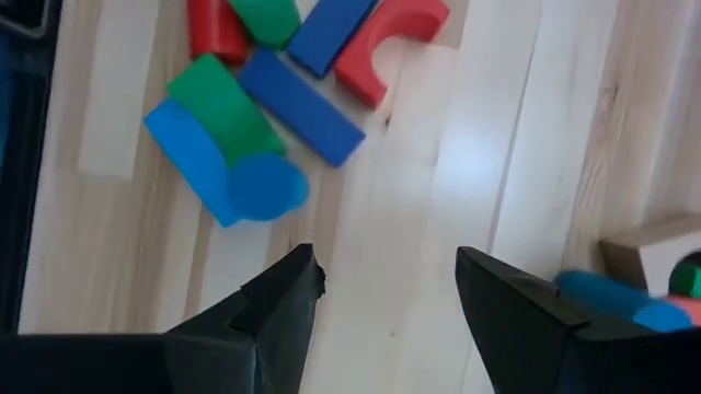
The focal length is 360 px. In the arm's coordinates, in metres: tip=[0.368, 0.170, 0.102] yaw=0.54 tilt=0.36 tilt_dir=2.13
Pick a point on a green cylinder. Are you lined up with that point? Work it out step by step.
Green cylinder: at (276, 29)
Going straight down, the gripper lands at: (376, 228)
Error right in the image ≈ -0.053 m
Error up in the image ≈ 0.104 m
Image right, in the arm's axes = (cos(yaw), sin(yaw)) = (cos(0.54), sin(0.54)) = (0.858, 0.514)
Image up, in the arm's axes = (-sin(yaw), cos(yaw)) = (-0.514, 0.858)
Move = error right × image right + error up × image up = -0.053 × (0.858, 0.514) + 0.104 × (-0.514, 0.858) = (-0.099, 0.062) m
New position = tip + move = (0.368, 0.170) + (-0.099, 0.062) = (0.269, 0.232) m
Length of the move = √((-0.099)² + 0.062²) = 0.117 m
Lined up (within 0.02 m)? 0.117 ≥ 0.02, so no
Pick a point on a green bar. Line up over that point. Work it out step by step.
Green bar: at (205, 91)
Going straight down, the gripper lands at: (376, 228)
Error right in the image ≈ -0.092 m
Error up in the image ≈ 0.074 m
Image right, in the arm's axes = (cos(yaw), sin(yaw)) = (cos(0.54), sin(0.54)) = (0.858, 0.514)
Image up, in the arm's axes = (-sin(yaw), cos(yaw)) = (-0.514, 0.858)
Move = error right × image right + error up × image up = -0.092 × (0.858, 0.514) + 0.074 × (-0.514, 0.858) = (-0.117, 0.016) m
New position = tip + move = (0.368, 0.170) + (-0.117, 0.016) = (0.251, 0.186) m
Length of the move = √((-0.117)² + 0.016²) = 0.118 m
Lined up already (within 0.02 m)? 0.118 ≥ 0.02, so no
